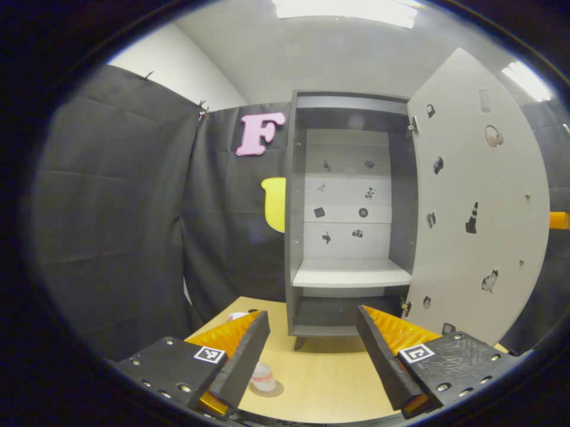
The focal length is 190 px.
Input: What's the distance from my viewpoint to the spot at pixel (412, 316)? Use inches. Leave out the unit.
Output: 14.2
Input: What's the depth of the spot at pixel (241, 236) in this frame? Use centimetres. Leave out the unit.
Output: 99.9
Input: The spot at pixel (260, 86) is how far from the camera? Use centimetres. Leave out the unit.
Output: 225.4
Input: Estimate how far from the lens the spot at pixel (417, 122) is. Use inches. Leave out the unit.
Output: 14.9
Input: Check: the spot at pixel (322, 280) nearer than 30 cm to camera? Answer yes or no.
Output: no
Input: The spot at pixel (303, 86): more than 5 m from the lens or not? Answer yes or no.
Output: no
